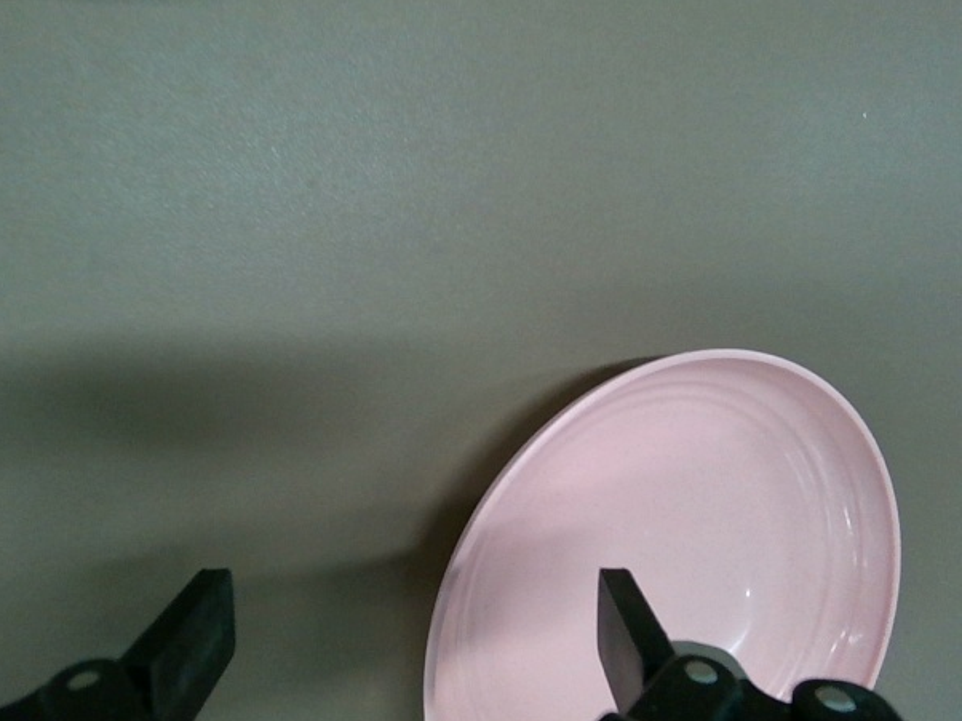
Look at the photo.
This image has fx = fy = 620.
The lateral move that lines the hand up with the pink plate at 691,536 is 0.10 metres to the right.
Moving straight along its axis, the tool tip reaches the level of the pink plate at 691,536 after 0.07 metres.
